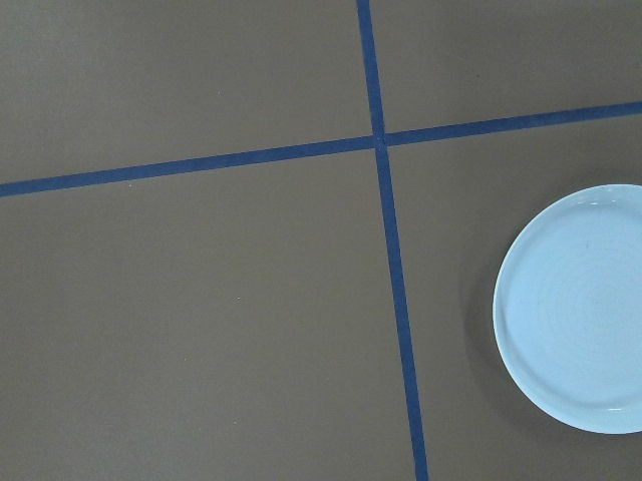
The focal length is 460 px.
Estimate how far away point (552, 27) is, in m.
0.350
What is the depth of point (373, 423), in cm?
37.0
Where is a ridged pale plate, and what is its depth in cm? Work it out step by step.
Location: (578, 312)
Edge pixels: (567, 195), (567, 424)
Apparent size = 424 - 195 = 229 px
Real size ≈ 17.7 cm
Distance from the camera = focal length × real size / apparent size = 460 × 17.7 / 229 = 35.6 cm
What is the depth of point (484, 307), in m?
0.363
